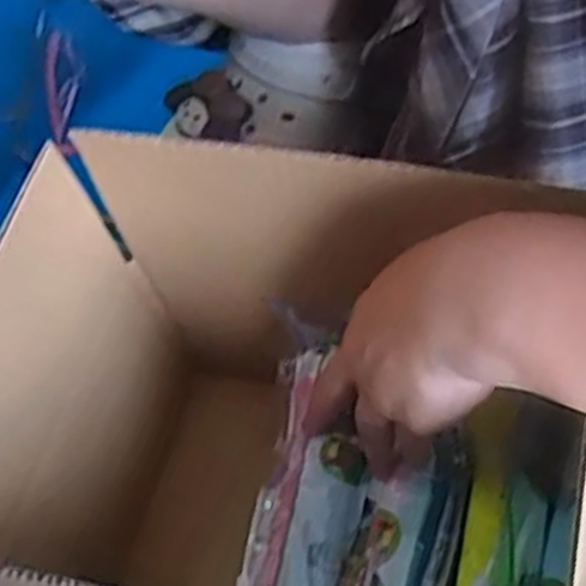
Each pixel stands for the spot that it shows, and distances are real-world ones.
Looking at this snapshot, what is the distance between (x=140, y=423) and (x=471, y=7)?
25.9 centimetres

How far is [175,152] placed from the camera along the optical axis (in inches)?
15.23

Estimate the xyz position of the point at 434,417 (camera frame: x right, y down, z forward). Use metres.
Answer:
(0.054, 0.048, 0.346)

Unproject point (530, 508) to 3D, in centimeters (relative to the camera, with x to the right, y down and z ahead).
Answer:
(10.9, 10.0, 40.8)

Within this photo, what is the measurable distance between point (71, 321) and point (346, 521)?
0.507ft

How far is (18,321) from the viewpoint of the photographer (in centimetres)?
38.5

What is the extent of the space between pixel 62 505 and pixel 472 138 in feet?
0.83

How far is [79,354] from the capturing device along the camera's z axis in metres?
0.43

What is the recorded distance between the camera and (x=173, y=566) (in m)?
0.48

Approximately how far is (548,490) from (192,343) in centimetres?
21.4

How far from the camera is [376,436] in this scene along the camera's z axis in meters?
0.40

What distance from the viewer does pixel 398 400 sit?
35.1 centimetres

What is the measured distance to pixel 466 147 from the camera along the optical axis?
0.45 metres

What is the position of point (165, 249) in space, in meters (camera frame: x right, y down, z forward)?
(-0.056, -0.019, 0.444)

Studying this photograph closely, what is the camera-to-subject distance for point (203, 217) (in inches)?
16.36

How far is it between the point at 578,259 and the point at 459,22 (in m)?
0.17

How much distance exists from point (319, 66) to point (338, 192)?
19.2 centimetres

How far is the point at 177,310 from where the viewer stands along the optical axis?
49.5 cm
